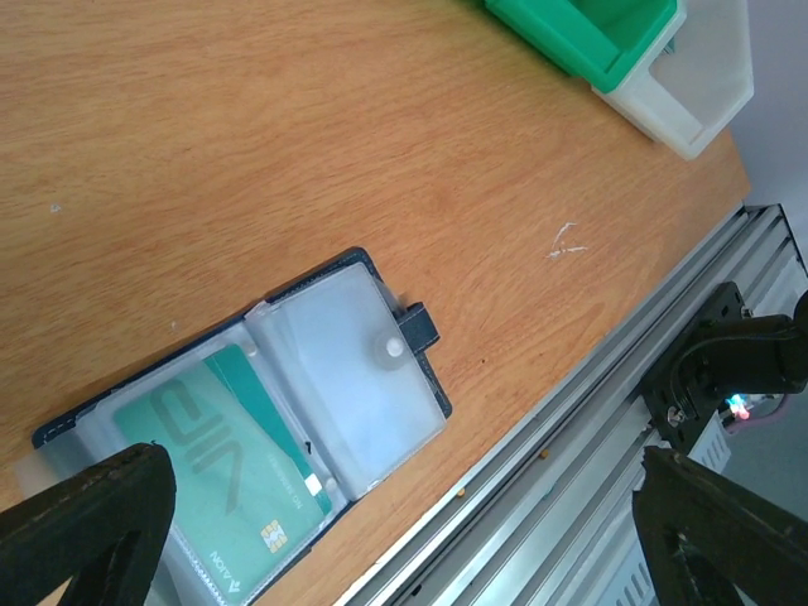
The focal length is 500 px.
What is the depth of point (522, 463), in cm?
30.9
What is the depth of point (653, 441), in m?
0.37
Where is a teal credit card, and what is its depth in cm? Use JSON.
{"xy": [254, 499], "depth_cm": 19.6}
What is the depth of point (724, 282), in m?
0.48
